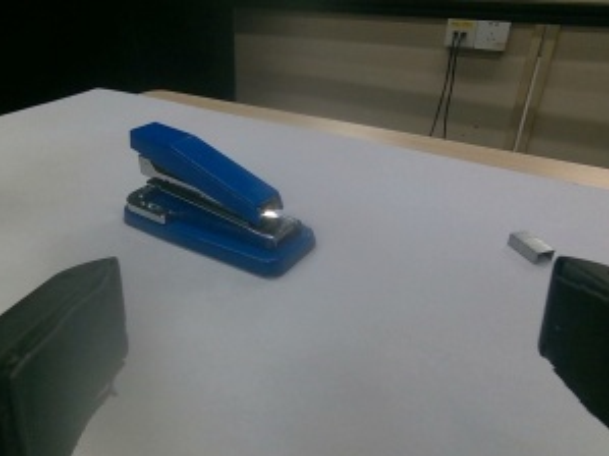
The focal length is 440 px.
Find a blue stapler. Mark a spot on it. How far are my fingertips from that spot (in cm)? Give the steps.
Where the fingertips would meet: at (327, 269), depth ≈ 11.2 cm
Blue stapler: at (204, 206), depth ≈ 27.5 cm
Forward = object depth - fingertip depth = 27.5 - 11.2 = 16.3 cm
Right of the fingertips ≈ -6.3 cm
Down from the fingertips ≈ -3.0 cm
Distance = √(forward² + right² + down²) = √(16.3² + (-6.3)² + (-3.0)²) = 17.7 cm
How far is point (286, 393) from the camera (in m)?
0.185
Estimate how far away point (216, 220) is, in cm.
27.2
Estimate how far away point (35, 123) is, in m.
0.498
